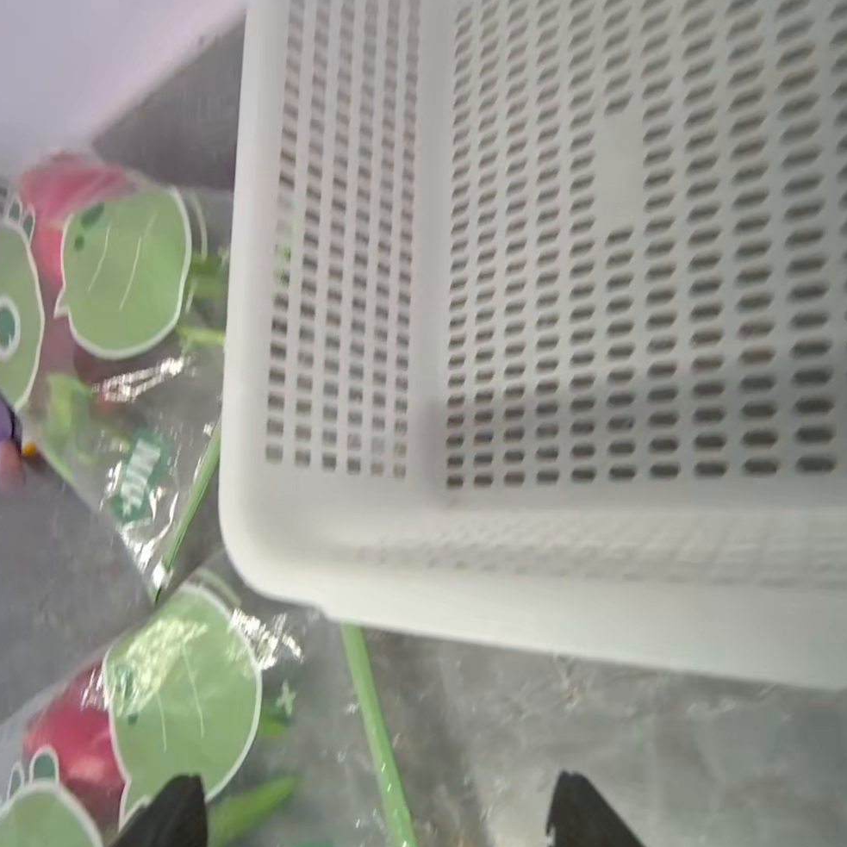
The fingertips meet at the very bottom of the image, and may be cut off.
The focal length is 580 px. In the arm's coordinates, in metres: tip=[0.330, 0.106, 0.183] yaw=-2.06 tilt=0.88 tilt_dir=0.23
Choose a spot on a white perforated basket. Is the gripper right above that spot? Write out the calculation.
White perforated basket: pixel (658, 295)
Spot straight below the gripper: (647, 680)
Error right in the picture ≈ 0.015 m
Error up in the picture ≈ 0.143 m
Picture right, in the arm's axes = (cos(yaw), sin(yaw)) = (cos(-2.06), sin(-2.06)) = (-0.470, -0.883)
Picture up, in the arm's axes = (-sin(yaw), cos(yaw)) = (0.883, -0.470)
Move = error right * picture right + error up * picture up = 0.015 * (-0.470, -0.883) + 0.143 * (0.883, -0.470) = (0.119, -0.080) m
Target = tip + move = (0.330, 0.106) + (0.119, -0.080) = (0.449, 0.026) m
Distance to move = sqrt(0.119^2 + (-0.080)^2) = 0.143 m
Lined up (within 0.02 m)? 0.143 >= 0.02, so no
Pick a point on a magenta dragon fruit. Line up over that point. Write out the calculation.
Magenta dragon fruit: pixel (75, 742)
Spot straight below the gripper: (647, 680)
Error right in the picture ≈ -0.301 m
Error up in the picture ≈ -0.055 m
Picture right, in the arm's axes = (cos(yaw), sin(yaw)) = (cos(-2.06), sin(-2.06)) = (-0.470, -0.883)
Picture up, in the arm's axes = (-sin(yaw), cos(yaw)) = (0.883, -0.470)
Move = error right * picture right + error up * picture up = -0.301 * (-0.470, -0.883) + (-0.055) * (0.883, -0.470) = (0.093, 0.292) m
Target = tip + move = (0.330, 0.106) + (0.093, 0.292) = (0.423, 0.398) m
Distance to move = sqrt(0.093^2 + 0.292^2) = 0.306 m
Lined up before moving (within 0.02 m)? 0.306 >= 0.02, so no
